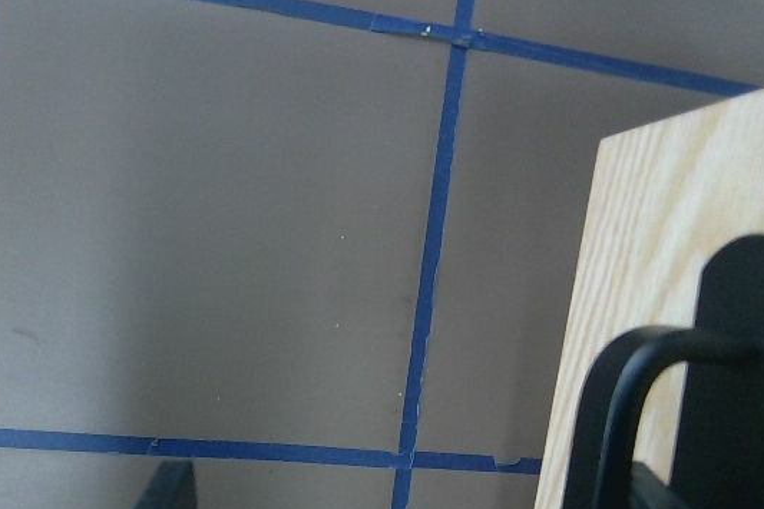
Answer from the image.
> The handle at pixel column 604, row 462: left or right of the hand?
right
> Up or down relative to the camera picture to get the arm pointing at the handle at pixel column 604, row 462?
up
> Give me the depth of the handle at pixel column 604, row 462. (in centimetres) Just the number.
13.0
